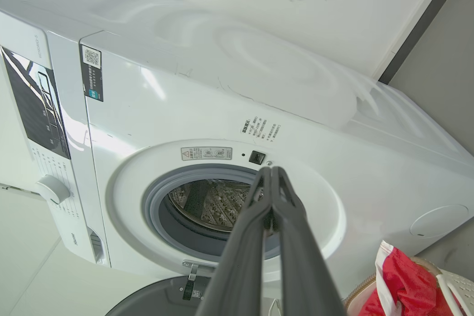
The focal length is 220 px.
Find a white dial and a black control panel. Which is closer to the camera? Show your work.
White dial: pixel (52, 187), depth ~ 38.9 cm
Black control panel: pixel (30, 104), depth ~ 29.5 cm
Compare the depths: 29.5 < 38.9
Closer: black control panel
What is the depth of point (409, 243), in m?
0.50
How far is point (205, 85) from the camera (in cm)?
27.1
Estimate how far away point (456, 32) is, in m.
0.62
